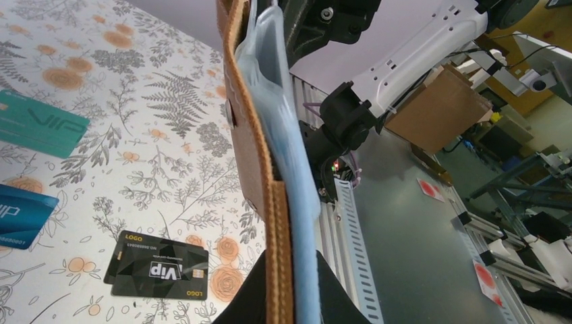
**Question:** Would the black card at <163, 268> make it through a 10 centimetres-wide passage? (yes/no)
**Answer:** Yes.

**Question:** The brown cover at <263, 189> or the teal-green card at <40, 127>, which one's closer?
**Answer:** That's the brown cover.

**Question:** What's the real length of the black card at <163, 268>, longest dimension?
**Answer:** Roughly 8.3 centimetres.

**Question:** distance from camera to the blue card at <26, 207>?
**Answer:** 25.6 centimetres or so.

